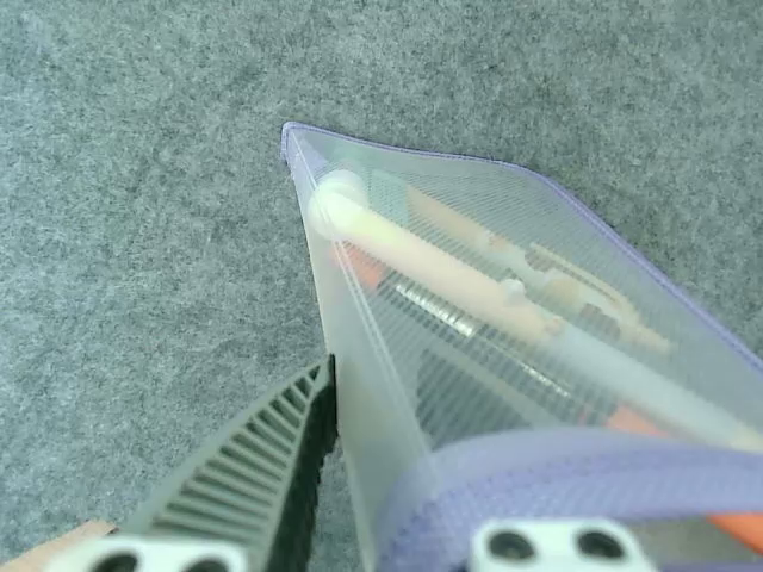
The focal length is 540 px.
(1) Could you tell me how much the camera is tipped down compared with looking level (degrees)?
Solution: around 76 degrees
